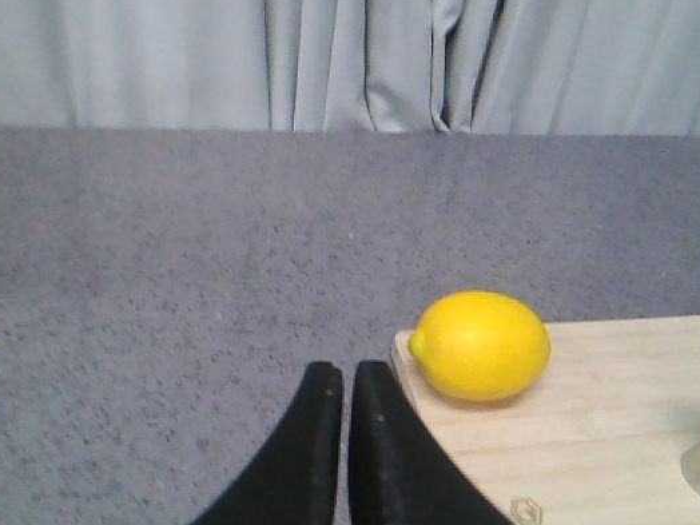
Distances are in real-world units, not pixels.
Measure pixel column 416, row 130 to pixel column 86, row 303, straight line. Approximately 0.423 metres
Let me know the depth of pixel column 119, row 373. Approximately 0.433 metres
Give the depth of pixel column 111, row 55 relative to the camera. Approximately 0.646 metres
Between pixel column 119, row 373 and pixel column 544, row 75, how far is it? Approximately 0.577 metres
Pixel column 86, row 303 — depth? Approximately 0.477 metres
